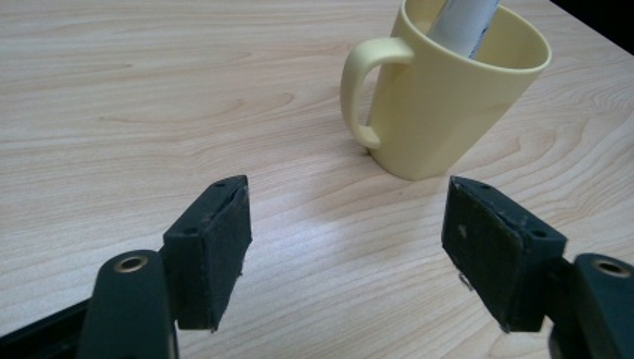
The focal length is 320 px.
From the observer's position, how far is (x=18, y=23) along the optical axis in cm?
26.1

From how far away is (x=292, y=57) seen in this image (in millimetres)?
303

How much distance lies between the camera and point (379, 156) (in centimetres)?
23.5

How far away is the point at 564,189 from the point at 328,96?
20.9 cm

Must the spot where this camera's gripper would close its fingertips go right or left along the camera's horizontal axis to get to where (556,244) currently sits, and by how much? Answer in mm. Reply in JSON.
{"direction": "right", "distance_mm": 39}

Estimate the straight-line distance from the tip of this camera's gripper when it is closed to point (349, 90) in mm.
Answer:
89

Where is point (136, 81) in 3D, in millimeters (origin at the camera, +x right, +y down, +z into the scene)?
(-137, -75, 247)

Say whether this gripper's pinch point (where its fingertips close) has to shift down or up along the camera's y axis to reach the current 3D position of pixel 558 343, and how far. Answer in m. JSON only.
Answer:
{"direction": "down", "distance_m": 0.026}

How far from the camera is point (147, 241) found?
17.6 centimetres

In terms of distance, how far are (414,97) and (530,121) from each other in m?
0.199

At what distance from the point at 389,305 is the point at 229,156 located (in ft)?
0.453

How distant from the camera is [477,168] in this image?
0.849ft

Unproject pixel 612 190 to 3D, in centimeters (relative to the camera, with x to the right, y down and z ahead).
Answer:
(25.1, 1.0, 27.1)

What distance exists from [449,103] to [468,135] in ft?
0.112

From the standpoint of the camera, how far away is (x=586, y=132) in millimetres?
318

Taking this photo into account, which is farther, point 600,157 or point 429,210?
point 600,157

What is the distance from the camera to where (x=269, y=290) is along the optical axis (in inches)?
6.80

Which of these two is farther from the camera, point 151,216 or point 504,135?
point 504,135

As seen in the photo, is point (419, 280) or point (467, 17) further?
point (419, 280)

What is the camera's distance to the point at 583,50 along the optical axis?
0.436 m

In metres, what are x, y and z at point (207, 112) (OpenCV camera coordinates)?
(-0.081, -0.049, 0.241)

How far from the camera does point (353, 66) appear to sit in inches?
6.68

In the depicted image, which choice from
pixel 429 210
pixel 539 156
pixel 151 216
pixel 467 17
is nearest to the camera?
pixel 467 17

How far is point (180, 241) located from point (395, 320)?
14.5cm

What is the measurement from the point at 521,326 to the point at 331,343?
0.364 ft

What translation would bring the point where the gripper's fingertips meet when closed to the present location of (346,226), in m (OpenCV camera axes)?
(0.009, 0.023, 0.093)

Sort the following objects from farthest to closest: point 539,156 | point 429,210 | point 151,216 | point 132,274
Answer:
1. point 539,156
2. point 429,210
3. point 151,216
4. point 132,274
